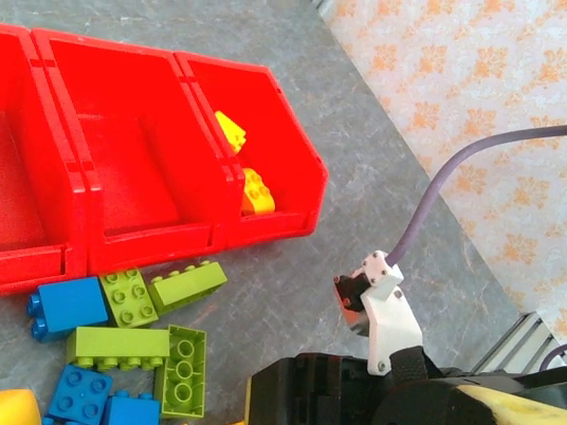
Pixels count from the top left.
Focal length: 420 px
Is the blue lego @ (61, 307) narrow enough for gripper fingers that max out at 79mm?
=> yes
The blue lego @ (61, 307) is the destination. Which way should the lime green brick @ (181, 375) be pushed: left or right?
=> left
Given the blue lego @ (61, 307), is the lime green brick @ (181, 375) down or up from it in the picture?
=> down
